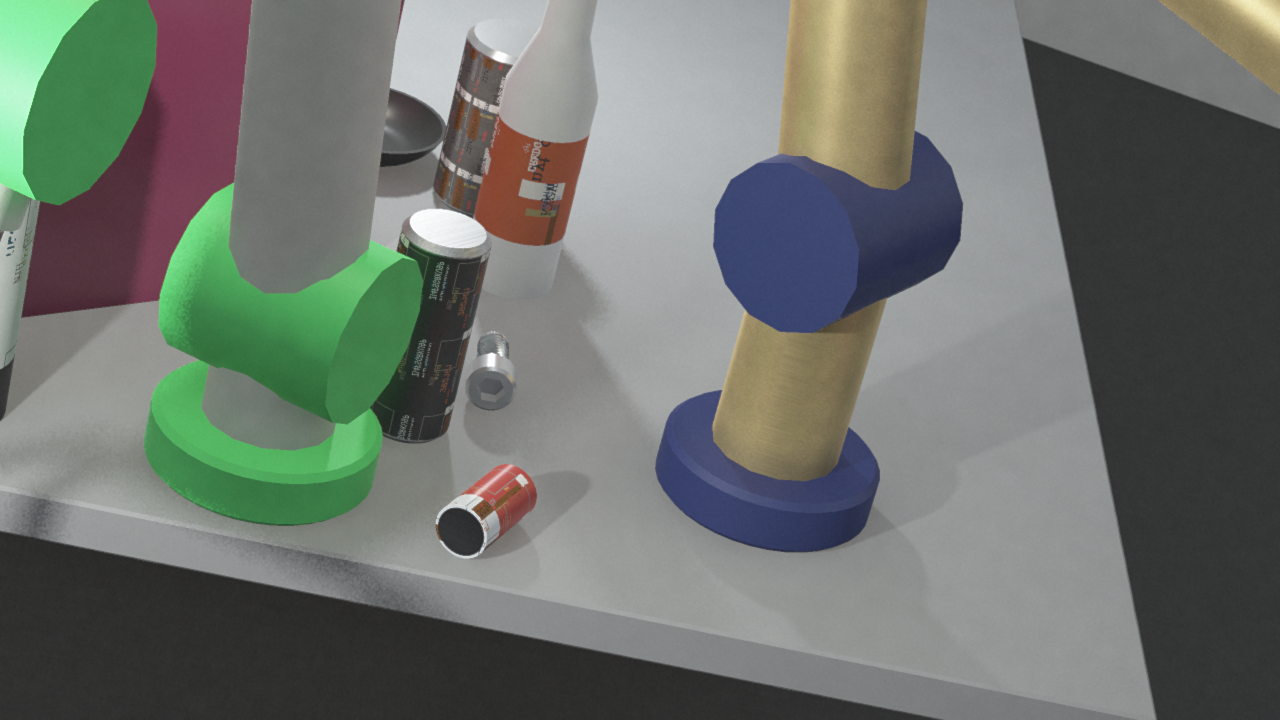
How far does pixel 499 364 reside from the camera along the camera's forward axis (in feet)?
6.831

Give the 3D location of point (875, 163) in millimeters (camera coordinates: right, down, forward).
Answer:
(132, -111, 1941)

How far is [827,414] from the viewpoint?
2.016m

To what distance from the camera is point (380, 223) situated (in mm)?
2269

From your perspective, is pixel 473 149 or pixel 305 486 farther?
pixel 473 149

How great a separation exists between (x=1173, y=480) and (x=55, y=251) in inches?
89.96

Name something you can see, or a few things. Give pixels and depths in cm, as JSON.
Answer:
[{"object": "bolt", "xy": [491, 374], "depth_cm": 207.9}]

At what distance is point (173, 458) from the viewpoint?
1.926 m

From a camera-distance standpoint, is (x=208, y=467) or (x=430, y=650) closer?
(x=208, y=467)

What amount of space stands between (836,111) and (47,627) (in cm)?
161.3

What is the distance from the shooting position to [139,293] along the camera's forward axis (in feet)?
6.906

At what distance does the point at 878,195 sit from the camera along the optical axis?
6.378 feet

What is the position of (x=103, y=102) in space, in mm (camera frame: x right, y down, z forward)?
(-236, -113, 1520)

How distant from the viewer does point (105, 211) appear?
2.056 meters

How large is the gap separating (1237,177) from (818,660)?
3090 millimetres

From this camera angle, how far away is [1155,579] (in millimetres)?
3894

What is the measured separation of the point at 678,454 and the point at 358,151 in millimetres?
314

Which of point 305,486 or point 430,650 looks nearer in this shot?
point 305,486
